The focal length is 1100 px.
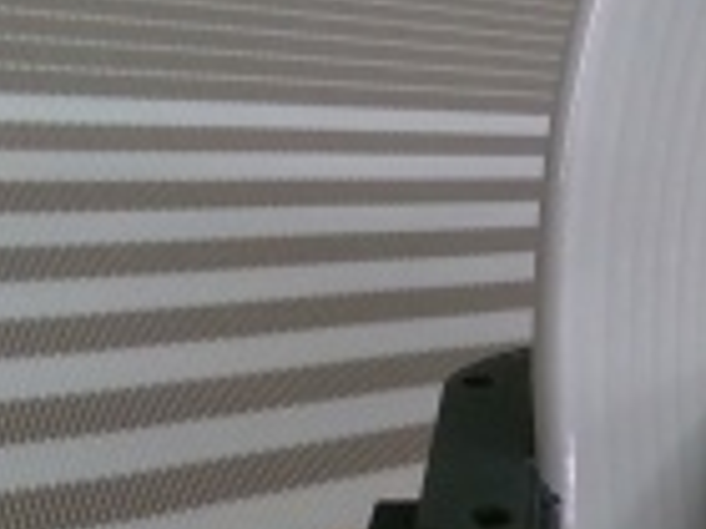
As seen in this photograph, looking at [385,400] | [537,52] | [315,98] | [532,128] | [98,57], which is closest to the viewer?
[385,400]

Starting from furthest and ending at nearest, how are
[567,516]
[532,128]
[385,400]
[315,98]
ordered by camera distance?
1. [532,128]
2. [315,98]
3. [385,400]
4. [567,516]

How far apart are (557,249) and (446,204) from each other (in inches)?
10.39

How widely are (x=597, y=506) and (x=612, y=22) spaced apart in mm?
40

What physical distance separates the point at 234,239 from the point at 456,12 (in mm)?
182

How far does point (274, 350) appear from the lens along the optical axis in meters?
0.281

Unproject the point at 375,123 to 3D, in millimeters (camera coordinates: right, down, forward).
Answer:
(9, -45, 369)

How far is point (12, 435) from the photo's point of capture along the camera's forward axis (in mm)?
240

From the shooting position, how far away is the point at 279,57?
377 millimetres

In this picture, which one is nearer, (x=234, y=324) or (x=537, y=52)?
(x=234, y=324)

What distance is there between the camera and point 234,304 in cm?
28.8

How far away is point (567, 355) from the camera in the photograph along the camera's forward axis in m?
0.085

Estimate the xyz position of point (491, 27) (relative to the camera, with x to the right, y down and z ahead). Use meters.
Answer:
(0.057, -0.094, 0.446)

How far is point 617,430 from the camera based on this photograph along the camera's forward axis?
0.282 ft

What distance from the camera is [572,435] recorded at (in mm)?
84

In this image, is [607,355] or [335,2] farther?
[335,2]

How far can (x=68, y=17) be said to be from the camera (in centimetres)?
35.2

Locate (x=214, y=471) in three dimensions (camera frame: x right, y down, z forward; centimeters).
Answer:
(-3.0, 4.6, 24.9)

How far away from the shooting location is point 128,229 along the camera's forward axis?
29.6 centimetres

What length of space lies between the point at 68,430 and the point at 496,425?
172 millimetres

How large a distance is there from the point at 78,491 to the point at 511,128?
220 mm

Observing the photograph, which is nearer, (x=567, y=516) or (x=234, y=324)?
(x=567, y=516)

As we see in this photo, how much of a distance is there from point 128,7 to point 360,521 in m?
0.191
